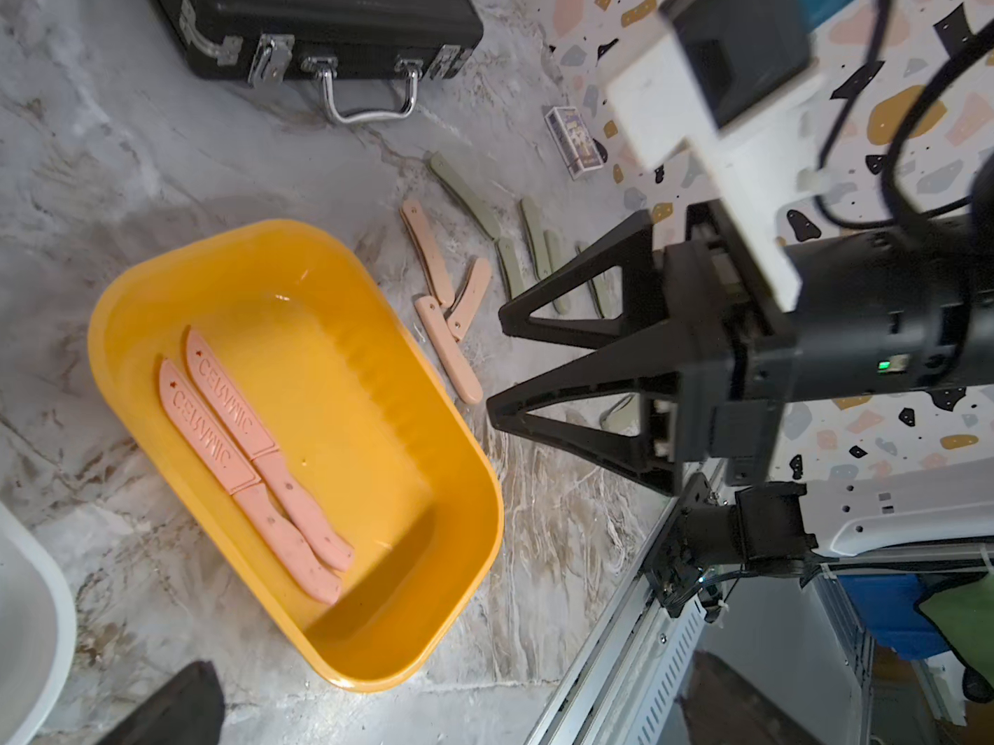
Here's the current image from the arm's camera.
the salmon-pink fruit knife located at (x=183, y=404) left/right from fingers - Left 16 cm
the black briefcase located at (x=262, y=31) left/right from fingers - Left 13 cm
the yellow tub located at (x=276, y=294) left/right from fingers - Left 12 cm
vertical TCP jog to the black briefcase in wrist frame - Up 16 cm
the salmon-pink fruit knife located at (x=183, y=404) forward distance from tips along the tool axis - 19 cm
